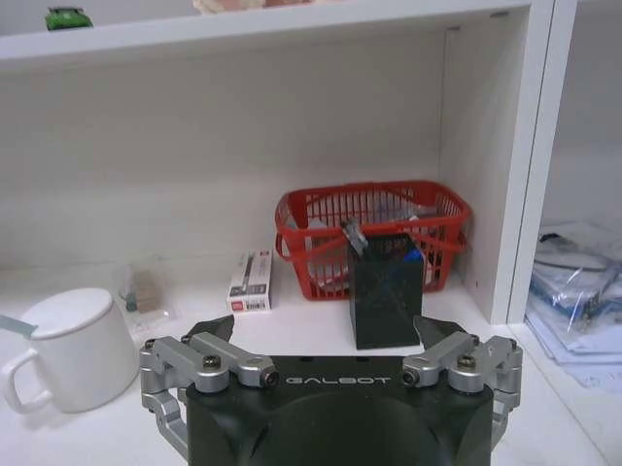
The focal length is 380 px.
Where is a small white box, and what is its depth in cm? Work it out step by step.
Position in the image: (254, 282)
Opposite edges: (231, 281), (270, 281)
Apparent size = 270 - 231 = 39 px
True size: about 5.9 cm
Depth = focal length * true size / apparent size = 380 * 5.9 / 39 = 57.5 cm
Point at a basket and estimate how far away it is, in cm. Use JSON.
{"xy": [387, 228], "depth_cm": 44.5}
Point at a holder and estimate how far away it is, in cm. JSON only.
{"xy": [386, 289], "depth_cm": 39.2}
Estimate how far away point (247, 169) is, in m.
0.620
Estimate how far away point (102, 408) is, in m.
0.379
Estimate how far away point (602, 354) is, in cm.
37.8
